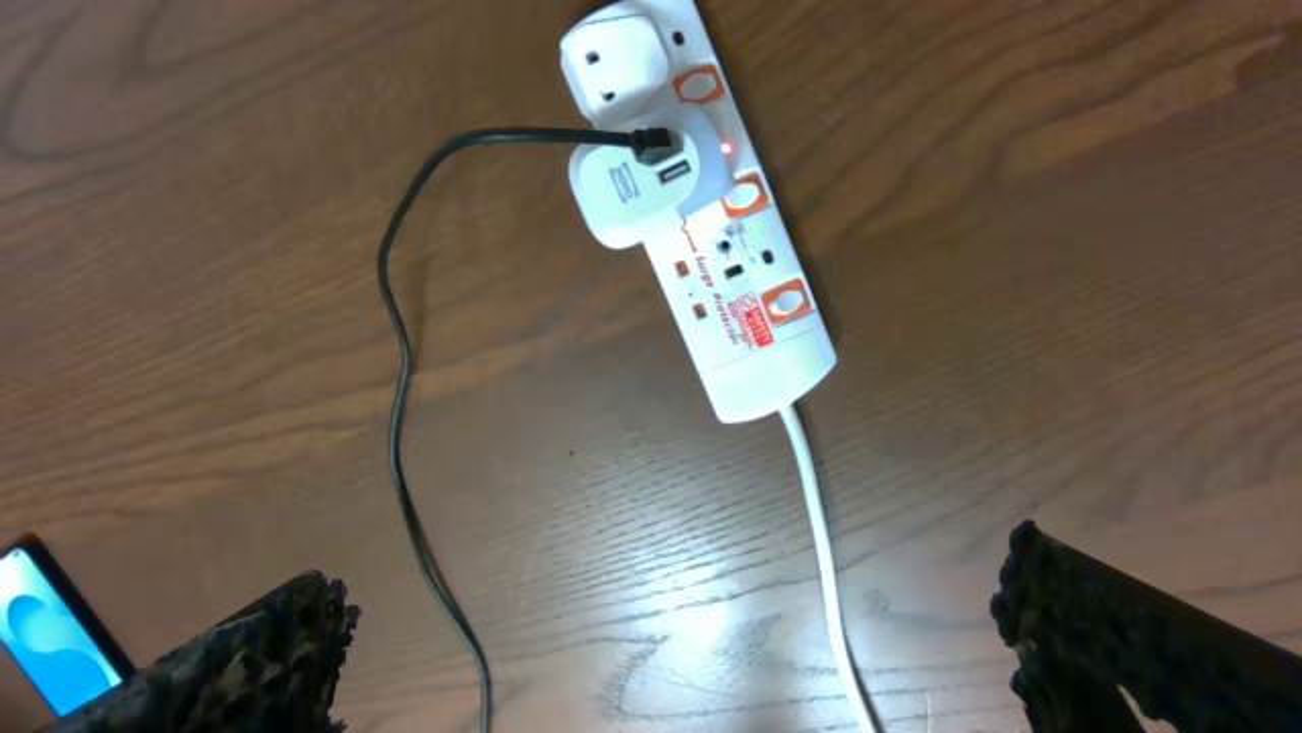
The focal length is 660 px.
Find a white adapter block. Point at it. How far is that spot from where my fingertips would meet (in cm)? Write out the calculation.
Where the fingertips would meet: pixel (643, 606), depth ≈ 9.5 cm
White adapter block: pixel (684, 204), depth ≈ 28.2 cm
Forward = object depth - fingertip depth = 28.2 - 9.5 = 18.7 cm
Right of the fingertips ≈ 1.7 cm
Down from the fingertips ≈ -10.2 cm
Distance = √(forward² + right² + down²) = √(18.7² + 1.7² + (-10.2)²) = 21.4 cm
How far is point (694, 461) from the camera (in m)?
0.362
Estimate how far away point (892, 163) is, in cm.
31.7
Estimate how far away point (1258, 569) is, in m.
0.321
